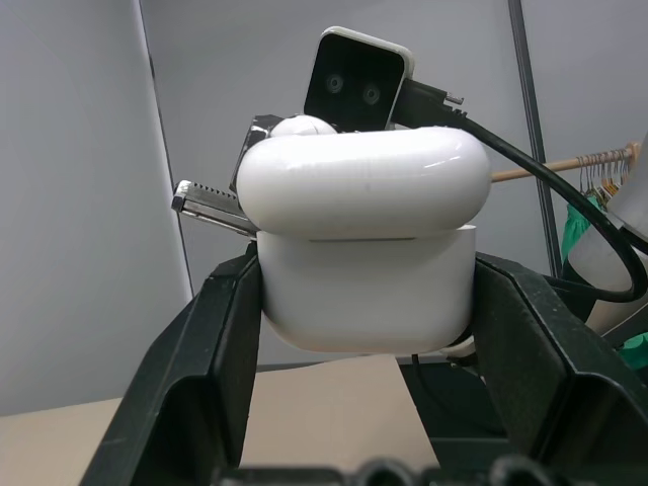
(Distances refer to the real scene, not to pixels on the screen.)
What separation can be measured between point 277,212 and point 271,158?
0.033 feet

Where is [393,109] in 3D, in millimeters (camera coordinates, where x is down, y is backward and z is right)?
(-63, -185, 32)

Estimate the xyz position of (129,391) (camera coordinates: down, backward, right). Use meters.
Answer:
(0.022, -0.060, -0.030)

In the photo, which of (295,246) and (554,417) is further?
(295,246)

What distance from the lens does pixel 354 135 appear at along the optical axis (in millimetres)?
77

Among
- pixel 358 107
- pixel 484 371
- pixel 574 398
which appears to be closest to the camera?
pixel 574 398

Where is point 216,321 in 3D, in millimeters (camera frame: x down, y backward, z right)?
(13, -69, -19)

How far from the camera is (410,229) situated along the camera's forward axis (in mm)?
77

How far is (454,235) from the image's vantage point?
0.085 m

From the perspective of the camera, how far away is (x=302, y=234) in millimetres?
81

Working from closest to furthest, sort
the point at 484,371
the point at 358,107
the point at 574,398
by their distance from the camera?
the point at 574,398, the point at 484,371, the point at 358,107

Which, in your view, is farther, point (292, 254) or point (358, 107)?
point (358, 107)

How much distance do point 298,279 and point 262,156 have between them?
0.029 m

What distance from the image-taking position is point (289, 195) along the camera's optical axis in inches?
2.91

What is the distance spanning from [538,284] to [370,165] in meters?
0.039

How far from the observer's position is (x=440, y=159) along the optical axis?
0.237 ft

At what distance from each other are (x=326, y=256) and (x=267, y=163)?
2.5 cm

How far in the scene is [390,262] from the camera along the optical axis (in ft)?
0.285

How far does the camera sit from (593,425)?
2.36 inches

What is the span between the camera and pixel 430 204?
0.241ft

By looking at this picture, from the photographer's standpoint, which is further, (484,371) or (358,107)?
(358,107)

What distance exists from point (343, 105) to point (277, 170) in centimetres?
12.0

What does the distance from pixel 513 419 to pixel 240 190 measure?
6.6 cm
